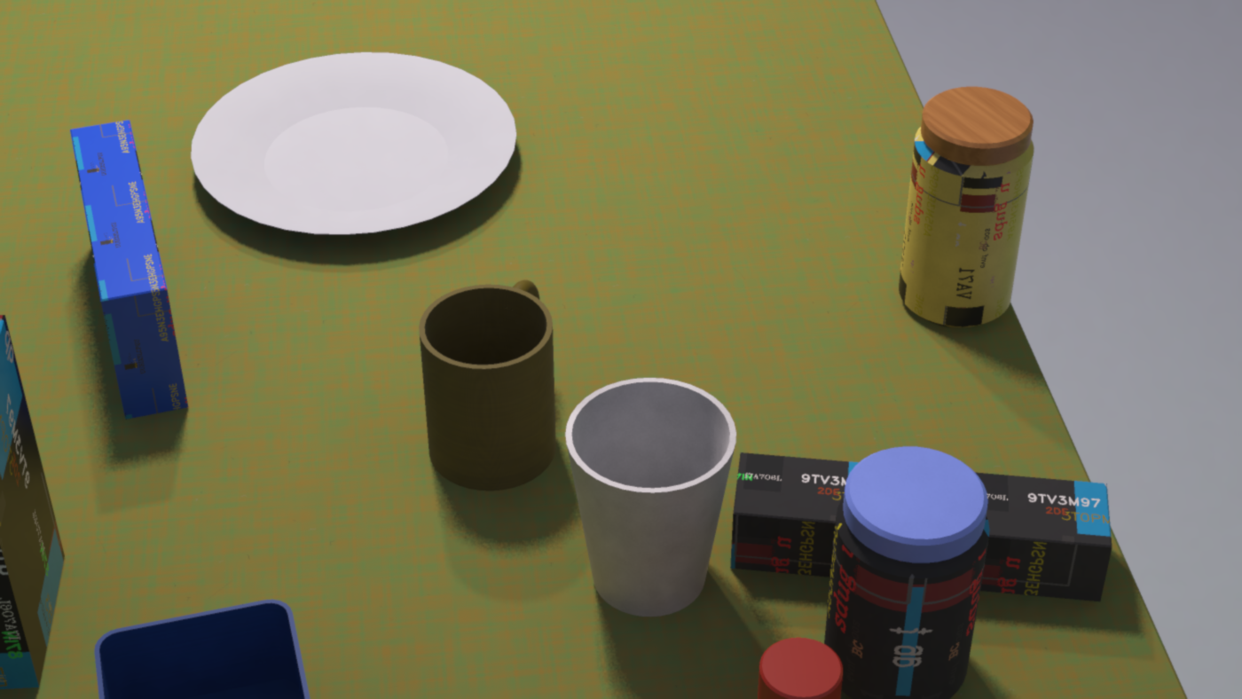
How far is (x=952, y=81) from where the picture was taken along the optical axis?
280.6cm

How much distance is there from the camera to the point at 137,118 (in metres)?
1.377

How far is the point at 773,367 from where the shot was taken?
1.179m

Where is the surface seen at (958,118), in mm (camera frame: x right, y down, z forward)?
(188, -129, 1140)

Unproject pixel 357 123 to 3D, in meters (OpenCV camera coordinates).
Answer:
(-0.176, -0.150, 1.365)

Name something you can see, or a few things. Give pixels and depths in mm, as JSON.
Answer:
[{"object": "box", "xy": [129, 270], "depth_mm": 1108}, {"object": "plate", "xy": [353, 143], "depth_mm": 1347}]

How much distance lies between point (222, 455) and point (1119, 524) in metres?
1.270

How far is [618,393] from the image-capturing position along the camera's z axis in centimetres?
101.8

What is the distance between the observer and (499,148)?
4.331ft

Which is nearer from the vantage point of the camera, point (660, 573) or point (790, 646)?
point (790, 646)

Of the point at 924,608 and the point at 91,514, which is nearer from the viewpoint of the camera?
the point at 924,608

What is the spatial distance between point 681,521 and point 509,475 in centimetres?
14.7

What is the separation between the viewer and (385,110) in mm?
1377

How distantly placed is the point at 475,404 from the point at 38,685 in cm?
25.6

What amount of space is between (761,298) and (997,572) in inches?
10.39

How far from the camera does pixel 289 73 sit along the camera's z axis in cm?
138.8

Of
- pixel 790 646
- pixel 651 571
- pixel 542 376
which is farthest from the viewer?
pixel 542 376

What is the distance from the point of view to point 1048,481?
1.047m
